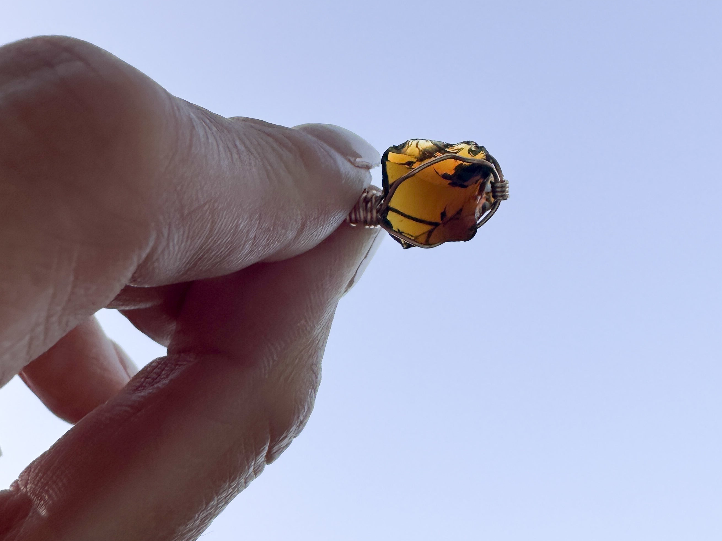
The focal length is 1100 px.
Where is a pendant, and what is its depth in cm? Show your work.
Location: (432, 192)
Edge pixels: (348, 216), (504, 177)
Span in the image = sqrt((504 - 348)**2 + (216 - 177)**2) = 161 px
Actual span ~ 2.6 cm
Distance = focal length * actual span / span in the image = 1100 * 2.6 / 161 = 17.8 cm
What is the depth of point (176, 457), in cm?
16.1
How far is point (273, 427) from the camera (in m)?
0.175
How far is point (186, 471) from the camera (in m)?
0.162
